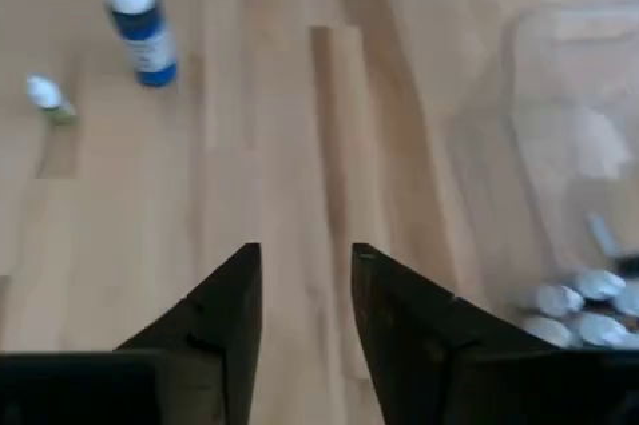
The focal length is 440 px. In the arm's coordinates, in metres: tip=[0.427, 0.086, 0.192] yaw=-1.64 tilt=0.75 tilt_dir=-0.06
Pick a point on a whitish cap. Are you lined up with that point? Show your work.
Whitish cap: pixel (602, 332)
Spot straight below the gripper: (288, 324)
Gap right in the image ≈ 0.186 m
Gap up in the image ≈ -0.006 m
Image right, in the arm's axes = (cos(yaw), sin(yaw)) = (cos(-1.64), sin(-1.64)) = (-0.069, -0.998)
Image up, in the arm's axes = (-sin(yaw), cos(yaw)) = (0.998, -0.069)
Move = gap right · image right + gap up · image up = 0.186 · (-0.069, -0.998) + (-0.006) · (0.998, -0.069) = (-0.019, -0.185) m
New position = tip + move = (0.427, 0.086) + (-0.019, -0.185) = (0.408, -0.099) m
Length of the move = √((-0.019)² + (-0.185)²) = 0.186 m
Lined up (within 0.02 m)? 0.186 ≥ 0.02, so no
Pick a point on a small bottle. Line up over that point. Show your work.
Small bottle: pixel (43, 91)
Spot straight below the gripper: (288, 324)
Gap right in the image ≈ -0.170 m
Gap up in the image ≈ 0.148 m
Image right, in the arm's axes = (cos(yaw), sin(yaw)) = (cos(-1.64), sin(-1.64)) = (-0.069, -0.998)
Image up, in the arm's axes = (-sin(yaw), cos(yaw)) = (0.998, -0.069)
Move = gap right · image right + gap up · image up = -0.170 · (-0.069, -0.998) + 0.148 · (0.998, -0.069) = (0.159, 0.159) m
New position = tip + move = (0.427, 0.086) + (0.159, 0.159) = (0.586, 0.245) m
Length of the move = √(0.159² + 0.159²) = 0.225 m
Lined up before the move (within 0.02 m)? 0.225 ≥ 0.02, so no
